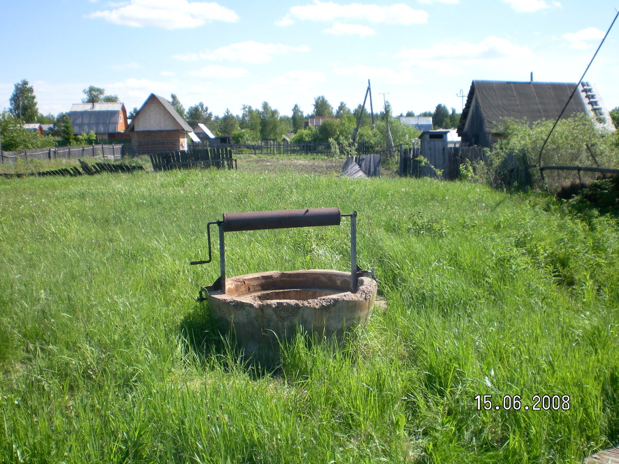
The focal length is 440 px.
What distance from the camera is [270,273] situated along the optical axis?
14.2 ft

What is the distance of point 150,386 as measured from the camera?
2.63 meters

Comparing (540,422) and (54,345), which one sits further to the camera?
(54,345)

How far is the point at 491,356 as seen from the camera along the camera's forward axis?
119 inches

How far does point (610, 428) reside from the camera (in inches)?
102

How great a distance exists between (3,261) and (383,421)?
494 cm

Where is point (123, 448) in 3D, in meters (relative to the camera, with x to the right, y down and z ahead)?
(-0.91, 1.06, 2.17)

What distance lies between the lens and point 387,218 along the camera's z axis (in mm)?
7231

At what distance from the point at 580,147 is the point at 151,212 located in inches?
409

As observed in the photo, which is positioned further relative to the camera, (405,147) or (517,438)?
(405,147)

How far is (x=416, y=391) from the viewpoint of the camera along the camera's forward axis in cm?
280

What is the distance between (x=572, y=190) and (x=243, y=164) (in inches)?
769

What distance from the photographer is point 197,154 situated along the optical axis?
19450 mm

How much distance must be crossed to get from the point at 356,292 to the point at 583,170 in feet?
25.4

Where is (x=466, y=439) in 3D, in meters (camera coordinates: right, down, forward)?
(0.85, 1.13, 2.40)

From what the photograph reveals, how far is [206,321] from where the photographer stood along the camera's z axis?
3701 mm

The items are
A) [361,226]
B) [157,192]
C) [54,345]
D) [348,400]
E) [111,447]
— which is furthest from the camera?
[157,192]

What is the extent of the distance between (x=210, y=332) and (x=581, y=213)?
24.7 feet

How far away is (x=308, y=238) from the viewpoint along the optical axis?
6.07 meters

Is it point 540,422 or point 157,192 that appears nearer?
point 540,422

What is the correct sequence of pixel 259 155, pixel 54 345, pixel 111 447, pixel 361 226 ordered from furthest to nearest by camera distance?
pixel 259 155 → pixel 361 226 → pixel 54 345 → pixel 111 447

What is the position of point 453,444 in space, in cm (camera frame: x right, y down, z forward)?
(74, 109, 228)

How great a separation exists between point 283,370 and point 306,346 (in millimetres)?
233
